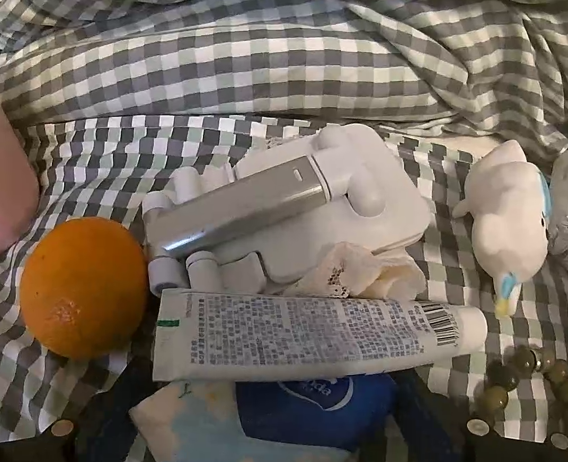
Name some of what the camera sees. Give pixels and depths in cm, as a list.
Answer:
- white tube (308, 340): 8.7 cm
- blue tissue pack (266, 445): 7.5 cm
- grey bar (281, 207): 11.5 cm
- rumpled checked duvet (281, 17): 16.6 cm

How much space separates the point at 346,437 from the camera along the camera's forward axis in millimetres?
79

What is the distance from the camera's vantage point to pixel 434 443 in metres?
0.066

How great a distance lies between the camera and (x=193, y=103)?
0.177 metres

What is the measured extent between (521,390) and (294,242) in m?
0.119

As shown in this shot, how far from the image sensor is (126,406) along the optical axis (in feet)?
0.252

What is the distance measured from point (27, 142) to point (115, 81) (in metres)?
0.092

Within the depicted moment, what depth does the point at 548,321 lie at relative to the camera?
0.120m

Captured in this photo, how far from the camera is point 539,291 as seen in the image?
0.427 ft

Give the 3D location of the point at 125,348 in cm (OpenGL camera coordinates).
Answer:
(-6.2, -4.4, -11.0)

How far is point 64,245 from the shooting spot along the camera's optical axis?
9.5cm

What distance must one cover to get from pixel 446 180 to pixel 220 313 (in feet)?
0.479

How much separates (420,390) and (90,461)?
0.094 meters

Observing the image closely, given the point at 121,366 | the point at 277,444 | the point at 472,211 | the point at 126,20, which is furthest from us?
the point at 126,20

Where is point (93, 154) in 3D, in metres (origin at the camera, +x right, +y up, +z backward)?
(-0.119, 0.052, -0.179)

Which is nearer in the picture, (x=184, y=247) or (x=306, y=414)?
(x=306, y=414)

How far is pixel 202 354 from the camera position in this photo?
77mm

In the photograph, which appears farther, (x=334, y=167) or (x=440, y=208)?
(x=440, y=208)
